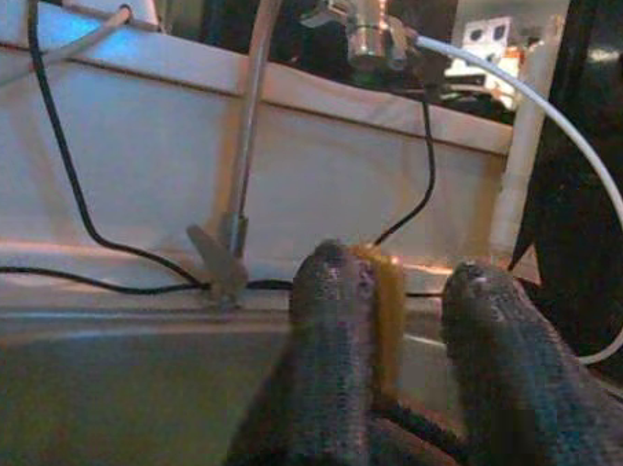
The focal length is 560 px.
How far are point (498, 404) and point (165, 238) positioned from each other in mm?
510

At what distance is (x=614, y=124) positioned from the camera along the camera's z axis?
1.702ft

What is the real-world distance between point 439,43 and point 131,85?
27.0cm

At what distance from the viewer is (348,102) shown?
0.582 metres

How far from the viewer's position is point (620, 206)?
0.409 metres

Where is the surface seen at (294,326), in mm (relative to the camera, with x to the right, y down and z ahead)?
(-2, 14, 81)

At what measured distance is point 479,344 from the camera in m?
0.075

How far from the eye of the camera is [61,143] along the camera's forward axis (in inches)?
16.61

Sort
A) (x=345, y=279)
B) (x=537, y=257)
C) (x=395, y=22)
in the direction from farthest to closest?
1. (x=537, y=257)
2. (x=395, y=22)
3. (x=345, y=279)

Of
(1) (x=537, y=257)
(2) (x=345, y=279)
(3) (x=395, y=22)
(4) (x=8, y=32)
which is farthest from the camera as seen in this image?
(1) (x=537, y=257)

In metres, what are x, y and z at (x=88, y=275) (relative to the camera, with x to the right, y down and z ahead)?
(-0.200, 0.039, 0.517)

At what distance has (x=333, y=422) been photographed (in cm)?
6.1

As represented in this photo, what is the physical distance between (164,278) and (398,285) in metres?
0.465

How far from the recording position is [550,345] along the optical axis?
69 millimetres

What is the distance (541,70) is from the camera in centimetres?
58.8

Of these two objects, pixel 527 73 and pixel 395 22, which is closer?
pixel 395 22

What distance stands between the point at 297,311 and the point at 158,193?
1.551 ft

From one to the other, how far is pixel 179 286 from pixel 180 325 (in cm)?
6.6

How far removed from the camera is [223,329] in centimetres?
50.0

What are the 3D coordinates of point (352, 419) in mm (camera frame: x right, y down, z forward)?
(5, 21, 61)

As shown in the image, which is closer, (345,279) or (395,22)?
(345,279)

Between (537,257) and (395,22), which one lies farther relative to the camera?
(537,257)

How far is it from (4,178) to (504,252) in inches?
19.84
